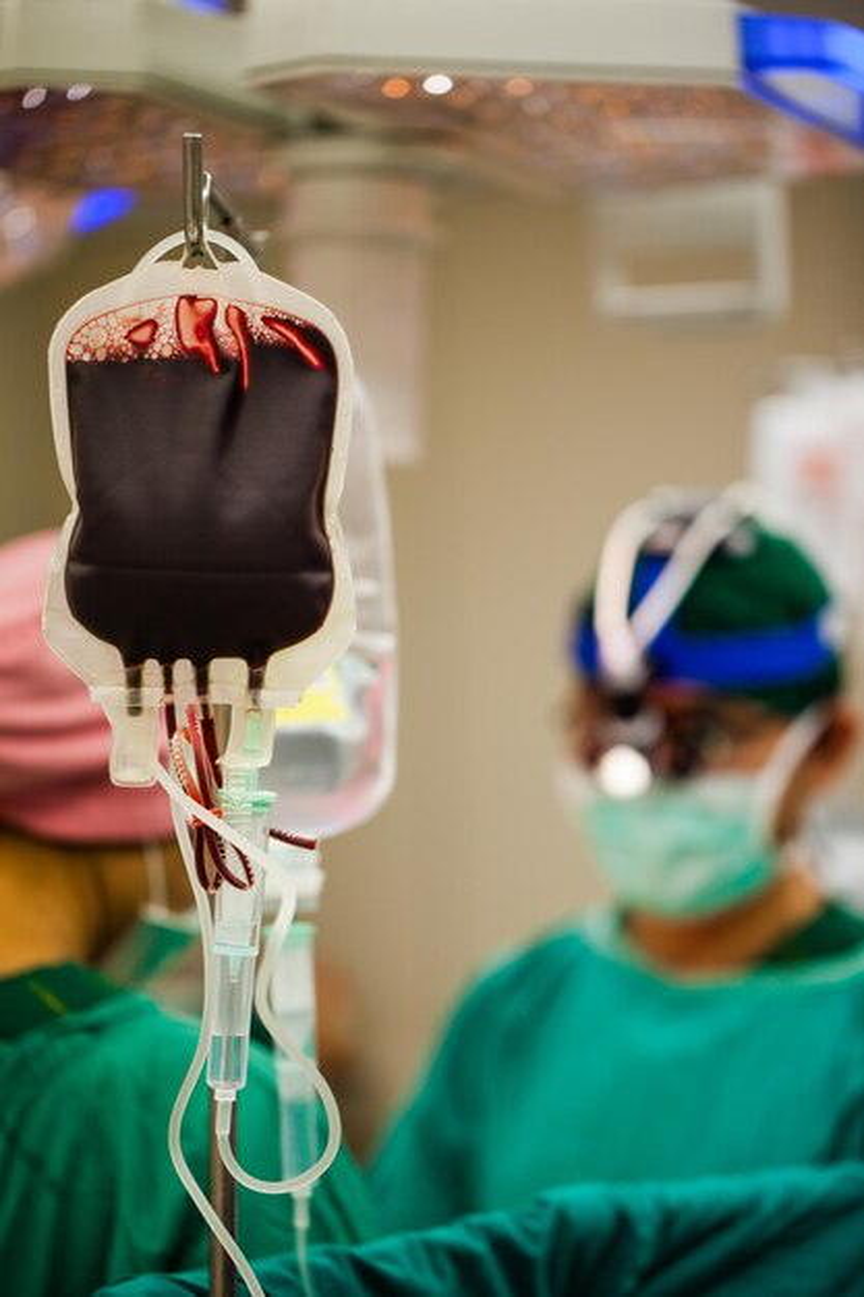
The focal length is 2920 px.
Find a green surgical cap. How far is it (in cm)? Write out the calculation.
Location: (740, 618)
Edges: (583, 608), (833, 626)
Size in pixels = √((833 − 583)² + (626 − 608)²) = 251 px
Real size ≈ 16.5 cm
Depth = focal length × real size / size in pixels = 2920 × 16.5 / 251 = 192.0 cm
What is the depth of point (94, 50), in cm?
127.0
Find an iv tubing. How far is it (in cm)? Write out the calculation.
Location: (266, 1020)
Edges: (158, 763), (262, 1293)
Size in pixels = √((262 − 158)² + (1293 − 763)²) = 540 px
Real size ≈ 20.9 cm
Depth = focal length × real size / size in pixels = 2920 × 20.9 / 540 = 113.0 cm
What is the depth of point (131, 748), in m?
1.12
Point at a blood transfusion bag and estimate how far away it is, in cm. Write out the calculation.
Location: (199, 492)
Edges: (150, 777), (212, 235)
Size in pixels = √((212 − 150)² + (777 − 235)²) = 546 px
Real size ≈ 21.1 cm
Depth = focal length × real size / size in pixels = 2920 × 21.1 / 546 = 112.8 cm
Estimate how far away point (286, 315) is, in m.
1.13
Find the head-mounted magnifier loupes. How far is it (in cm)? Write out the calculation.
Location: (645, 622)
Edges: (616, 796), (678, 494)
Size in pixels = √((678 − 616)² + (796 − 494)²) = 308 px
Real size ≈ 20.4 cm
Depth = focal length × real size / size in pixels = 2920 × 20.4 / 308 = 193.4 cm
